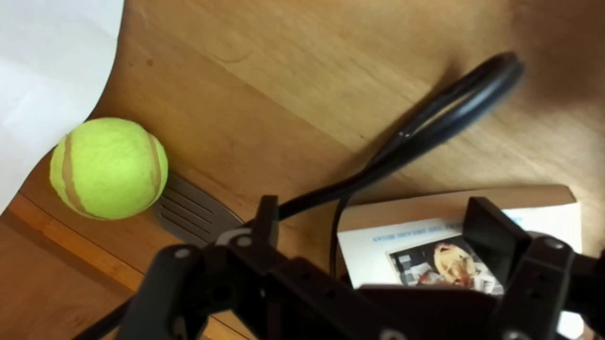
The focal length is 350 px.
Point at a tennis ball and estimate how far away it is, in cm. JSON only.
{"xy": [109, 169], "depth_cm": 18.5}
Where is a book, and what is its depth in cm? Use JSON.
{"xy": [373, 250], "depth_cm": 17.6}
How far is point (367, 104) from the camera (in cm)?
16.5
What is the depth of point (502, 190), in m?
0.16
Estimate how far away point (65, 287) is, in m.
0.35
